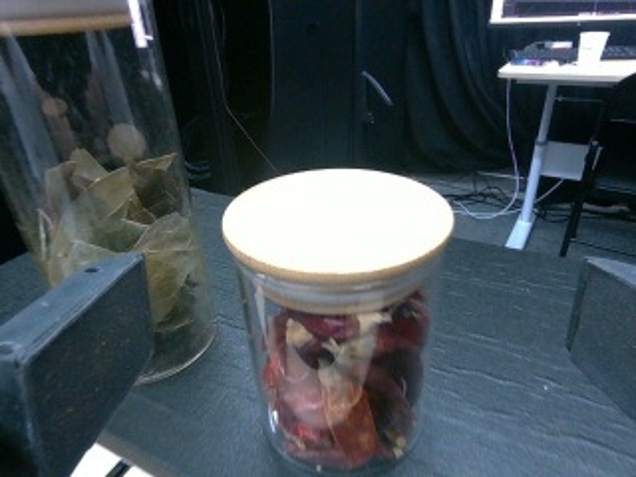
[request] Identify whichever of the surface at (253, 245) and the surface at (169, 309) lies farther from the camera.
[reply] the surface at (169, 309)
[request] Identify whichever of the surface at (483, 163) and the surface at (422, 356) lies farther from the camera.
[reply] the surface at (483, 163)
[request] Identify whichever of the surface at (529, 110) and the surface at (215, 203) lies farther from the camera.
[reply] the surface at (529, 110)
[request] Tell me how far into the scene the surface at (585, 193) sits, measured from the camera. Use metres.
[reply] 1.416 m
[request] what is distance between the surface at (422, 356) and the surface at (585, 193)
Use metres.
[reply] 1.544 m
